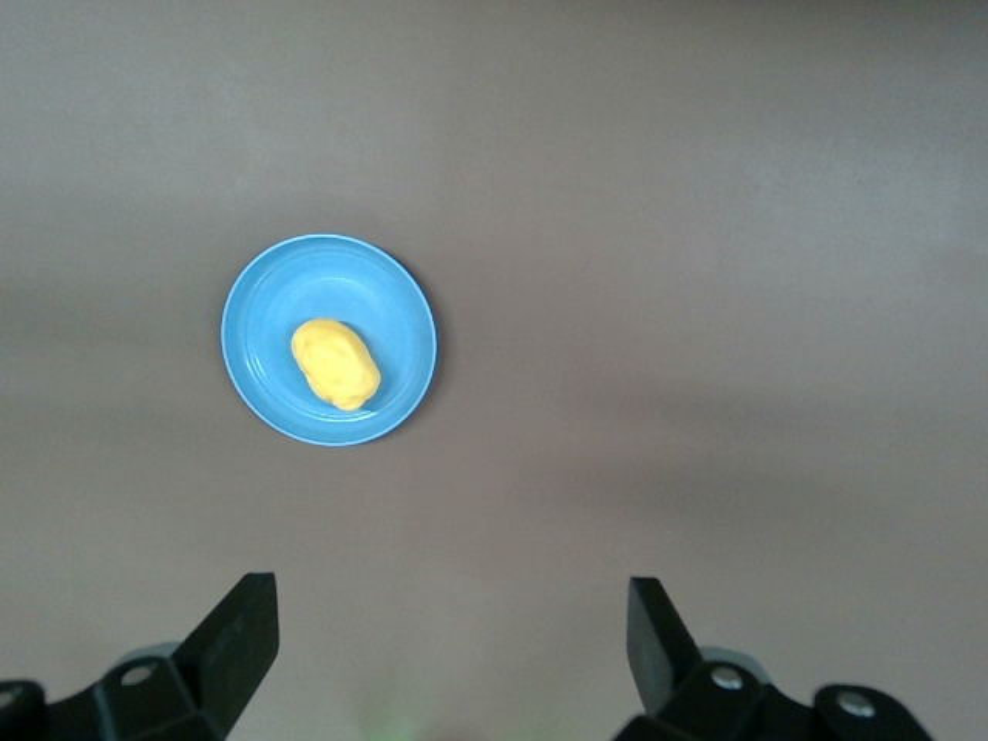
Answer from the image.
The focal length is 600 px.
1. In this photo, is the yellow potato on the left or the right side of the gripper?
left
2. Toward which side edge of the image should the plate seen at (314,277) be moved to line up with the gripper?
right
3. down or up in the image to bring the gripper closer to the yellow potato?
up
